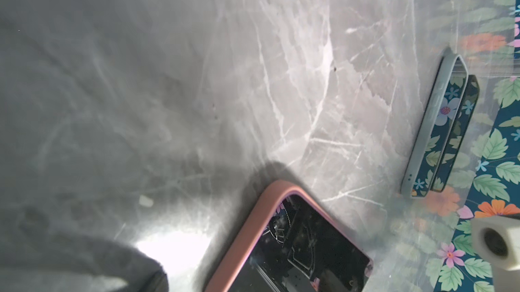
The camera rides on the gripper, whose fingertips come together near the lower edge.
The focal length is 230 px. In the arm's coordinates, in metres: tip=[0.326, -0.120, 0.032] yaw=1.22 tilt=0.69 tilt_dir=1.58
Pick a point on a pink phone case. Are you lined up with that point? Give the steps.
Pink phone case: pixel (250, 240)
Where the gripper would land if it went straight down: (218, 261)
Gap right in the image ≈ 0.014 m
Gap up in the image ≈ 0.007 m
Image right, in the arm's axes = (cos(yaw), sin(yaw)) = (cos(1.22), sin(1.22)) = (0.344, 0.939)
Image up, in the arm's axes = (-sin(yaw), cos(yaw)) = (-0.939, 0.344)
Move = gap right × image right + gap up × image up = 0.014 × (0.344, 0.939) + 0.007 × (-0.939, 0.344) = (-0.002, 0.016) m
Goal = tip + move = (0.326, -0.120) + (-0.002, 0.016) = (0.324, -0.104) m
Length of the move = √((-0.002)² + 0.016²) = 0.016 m
Lined up (within 0.02 m)? 0.016 < 0.02, so yes
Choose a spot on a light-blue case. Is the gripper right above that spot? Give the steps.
Light-blue case: pixel (435, 124)
Where the gripper would land if it went straight down: (218, 261)
Gap right in the image ≈ 0.265 m
Gap up in the image ≈ 0.042 m
Image right, in the arm's axes = (cos(yaw), sin(yaw)) = (cos(1.22), sin(1.22)) = (0.344, 0.939)
Image up, in the arm's axes = (-sin(yaw), cos(yaw)) = (-0.939, 0.344)
Move = gap right × image right + gap up × image up = 0.265 × (0.344, 0.939) + 0.042 × (-0.939, 0.344) = (0.052, 0.263) m
Goal = tip + move = (0.326, -0.120) + (0.052, 0.263) = (0.378, 0.143) m
Length of the move = √(0.052² + 0.263²) = 0.268 m
Lined up (within 0.02 m)? 0.268 ≥ 0.02, so no
